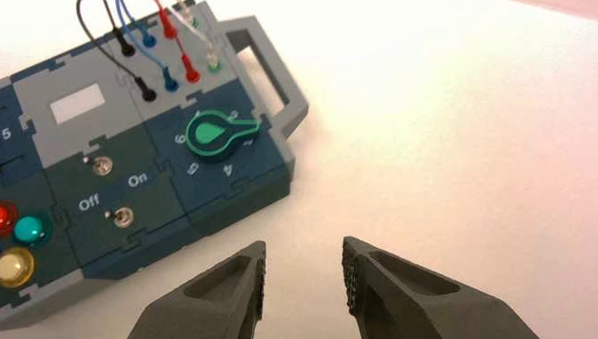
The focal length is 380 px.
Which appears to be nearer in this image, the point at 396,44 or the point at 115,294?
the point at 115,294

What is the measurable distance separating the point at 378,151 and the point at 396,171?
1.20 inches

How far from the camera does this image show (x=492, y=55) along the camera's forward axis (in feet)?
1.603

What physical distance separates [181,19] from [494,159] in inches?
14.71

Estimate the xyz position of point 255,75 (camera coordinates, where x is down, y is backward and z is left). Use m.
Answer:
(-0.113, -0.460, 0.052)

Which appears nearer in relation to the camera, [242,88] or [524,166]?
[242,88]

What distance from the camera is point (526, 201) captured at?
0.432m

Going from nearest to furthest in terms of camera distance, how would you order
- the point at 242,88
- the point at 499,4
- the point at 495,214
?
1. the point at 242,88
2. the point at 495,214
3. the point at 499,4

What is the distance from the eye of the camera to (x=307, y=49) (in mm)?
482

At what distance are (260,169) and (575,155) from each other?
371 millimetres

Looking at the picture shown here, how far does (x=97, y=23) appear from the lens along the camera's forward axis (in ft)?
1.584

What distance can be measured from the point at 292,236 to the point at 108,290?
201mm

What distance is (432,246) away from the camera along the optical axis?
0.413m

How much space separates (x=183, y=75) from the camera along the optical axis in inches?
14.52

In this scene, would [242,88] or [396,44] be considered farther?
[396,44]

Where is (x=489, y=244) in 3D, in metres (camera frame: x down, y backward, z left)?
(0.081, -0.416, -0.205)

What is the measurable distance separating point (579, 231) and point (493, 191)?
0.327ft

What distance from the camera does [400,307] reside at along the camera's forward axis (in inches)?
3.60

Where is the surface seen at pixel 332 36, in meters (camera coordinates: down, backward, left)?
(-0.168, -0.489, -0.041)

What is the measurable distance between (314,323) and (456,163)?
0.239 metres

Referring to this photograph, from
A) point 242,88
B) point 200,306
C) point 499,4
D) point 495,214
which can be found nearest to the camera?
point 200,306

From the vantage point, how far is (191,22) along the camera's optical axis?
386 mm

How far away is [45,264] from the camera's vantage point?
31.2 cm
